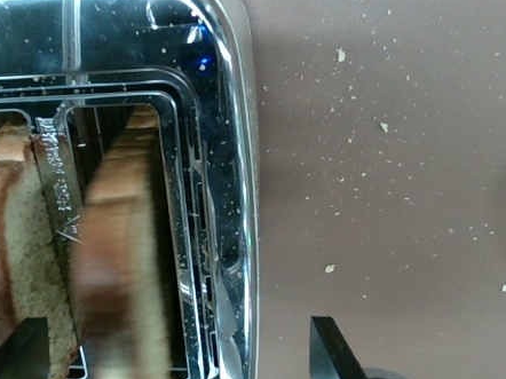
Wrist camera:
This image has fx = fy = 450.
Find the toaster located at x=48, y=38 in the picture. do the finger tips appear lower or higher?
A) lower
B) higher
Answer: A
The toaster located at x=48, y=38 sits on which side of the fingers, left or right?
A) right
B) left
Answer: B
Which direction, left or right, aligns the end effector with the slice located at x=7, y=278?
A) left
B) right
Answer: A
